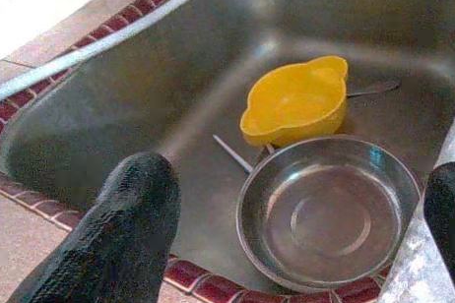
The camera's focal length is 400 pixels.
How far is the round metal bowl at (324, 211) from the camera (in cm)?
33.7
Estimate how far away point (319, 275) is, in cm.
32.8
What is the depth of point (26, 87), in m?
0.32
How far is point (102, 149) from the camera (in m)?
0.37
